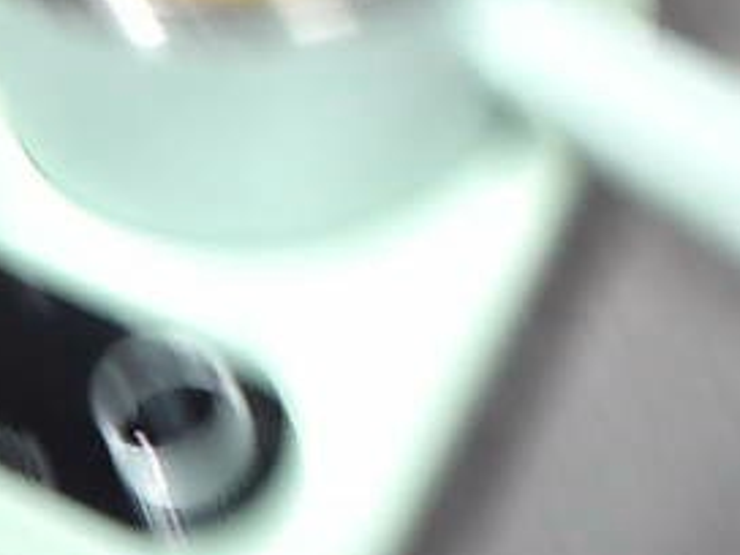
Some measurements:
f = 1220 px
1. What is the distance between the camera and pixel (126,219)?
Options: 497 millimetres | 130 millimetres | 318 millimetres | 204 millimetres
318 millimetres
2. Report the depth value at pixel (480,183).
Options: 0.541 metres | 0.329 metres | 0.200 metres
0.329 metres
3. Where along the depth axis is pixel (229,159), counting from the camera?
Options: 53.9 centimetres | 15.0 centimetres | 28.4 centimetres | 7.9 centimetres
28.4 centimetres
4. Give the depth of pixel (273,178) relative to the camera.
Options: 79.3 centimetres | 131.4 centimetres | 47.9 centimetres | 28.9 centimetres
28.9 centimetres
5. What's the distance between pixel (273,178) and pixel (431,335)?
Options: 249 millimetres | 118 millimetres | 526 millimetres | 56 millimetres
56 millimetres
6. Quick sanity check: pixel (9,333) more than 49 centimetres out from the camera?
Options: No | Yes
No
